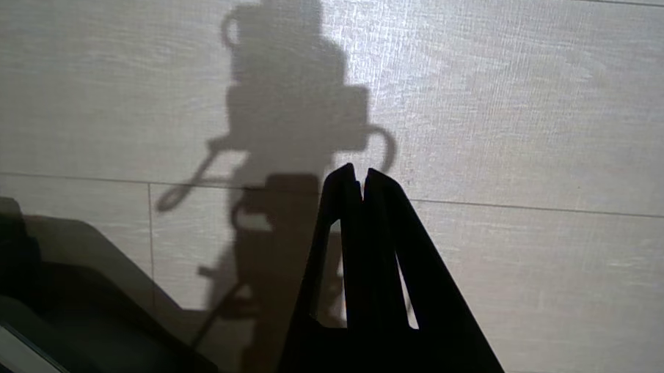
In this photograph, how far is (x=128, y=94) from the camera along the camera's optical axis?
0.439 meters

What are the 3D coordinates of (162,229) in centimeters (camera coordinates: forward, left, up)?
(47.8, 17.3, -4.4)

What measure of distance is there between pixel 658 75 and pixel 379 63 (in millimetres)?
257

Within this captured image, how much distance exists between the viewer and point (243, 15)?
420 millimetres

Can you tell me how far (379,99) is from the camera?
0.443 m

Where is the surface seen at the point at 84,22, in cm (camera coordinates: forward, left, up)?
(42.0, 22.1, 14.6)

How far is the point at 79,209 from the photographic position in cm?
47.1

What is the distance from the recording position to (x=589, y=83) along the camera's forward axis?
0.440 metres

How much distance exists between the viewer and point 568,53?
0.433 m

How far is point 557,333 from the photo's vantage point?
0.516m

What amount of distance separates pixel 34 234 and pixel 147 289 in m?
0.126

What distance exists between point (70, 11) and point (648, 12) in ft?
1.676

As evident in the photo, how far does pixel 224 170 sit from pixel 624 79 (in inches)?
15.14

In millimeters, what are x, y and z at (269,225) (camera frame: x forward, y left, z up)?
(478, 64, -39)

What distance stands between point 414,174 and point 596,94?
18.2cm

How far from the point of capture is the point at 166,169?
46.0cm

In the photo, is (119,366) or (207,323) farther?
(207,323)

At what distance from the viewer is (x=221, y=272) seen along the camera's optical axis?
0.493 m

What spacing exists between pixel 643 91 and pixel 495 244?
195 millimetres
